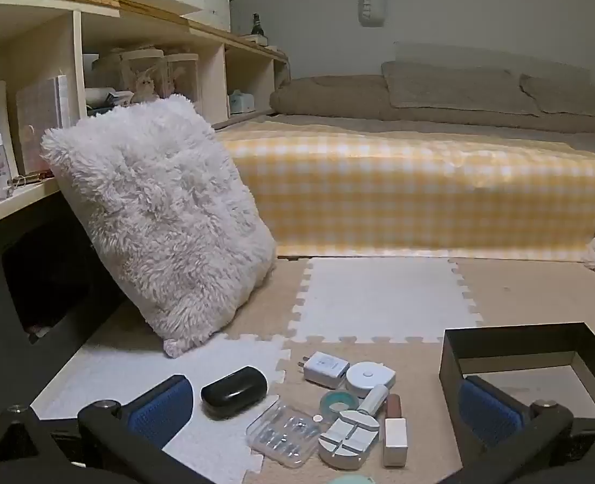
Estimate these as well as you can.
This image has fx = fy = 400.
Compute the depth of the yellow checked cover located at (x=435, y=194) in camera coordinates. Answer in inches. Approximately 28.6 inches
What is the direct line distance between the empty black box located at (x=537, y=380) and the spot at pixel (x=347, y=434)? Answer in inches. Approximately 10.2 inches
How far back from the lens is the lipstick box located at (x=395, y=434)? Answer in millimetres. Approximately 344 millimetres
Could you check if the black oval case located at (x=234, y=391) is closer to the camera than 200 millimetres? No
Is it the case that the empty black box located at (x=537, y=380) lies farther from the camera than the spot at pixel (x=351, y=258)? No
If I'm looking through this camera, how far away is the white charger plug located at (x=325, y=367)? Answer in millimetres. Approximately 466 millimetres
